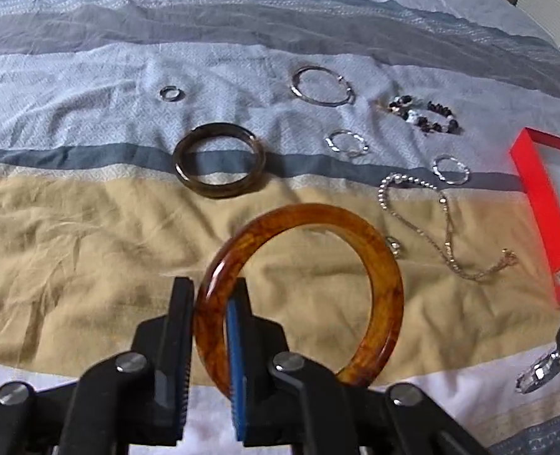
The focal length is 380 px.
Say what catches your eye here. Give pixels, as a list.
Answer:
- beaded bracelet (418, 119)
- amber bangle (365, 260)
- dark bangle (219, 167)
- large silver hoop (320, 85)

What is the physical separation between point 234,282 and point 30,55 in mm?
454

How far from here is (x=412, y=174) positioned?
34.3cm

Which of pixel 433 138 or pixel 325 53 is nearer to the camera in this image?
pixel 433 138

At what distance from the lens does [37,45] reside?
388 millimetres

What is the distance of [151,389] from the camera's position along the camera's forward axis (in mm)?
75

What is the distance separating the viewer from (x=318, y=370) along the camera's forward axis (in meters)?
0.082

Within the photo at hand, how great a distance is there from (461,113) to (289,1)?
0.330 meters

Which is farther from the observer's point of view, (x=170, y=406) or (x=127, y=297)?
(x=127, y=297)

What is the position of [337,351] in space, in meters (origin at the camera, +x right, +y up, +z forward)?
(0.038, -0.079, 0.234)

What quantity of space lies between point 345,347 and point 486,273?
14.7 centimetres

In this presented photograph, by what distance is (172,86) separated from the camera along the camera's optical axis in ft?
1.165

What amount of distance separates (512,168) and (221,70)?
346 mm

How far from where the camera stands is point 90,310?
0.719 ft

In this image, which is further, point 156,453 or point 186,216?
point 186,216

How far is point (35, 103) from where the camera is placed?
0.318 meters

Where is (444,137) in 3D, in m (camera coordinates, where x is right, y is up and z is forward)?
(0.183, 0.092, 0.383)

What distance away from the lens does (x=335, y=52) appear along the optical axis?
44.2 cm
